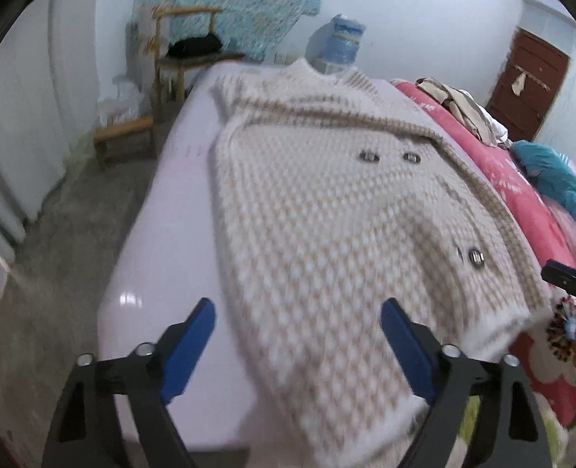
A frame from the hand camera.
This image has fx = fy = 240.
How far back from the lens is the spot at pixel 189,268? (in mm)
About 166 mm.
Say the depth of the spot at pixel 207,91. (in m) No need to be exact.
About 0.37 m.
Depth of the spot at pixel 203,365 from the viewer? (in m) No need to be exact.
About 0.13 m.
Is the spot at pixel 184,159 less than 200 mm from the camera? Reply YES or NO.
NO.
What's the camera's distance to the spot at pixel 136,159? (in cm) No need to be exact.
About 92 cm.
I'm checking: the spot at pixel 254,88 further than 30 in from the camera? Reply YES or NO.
NO.
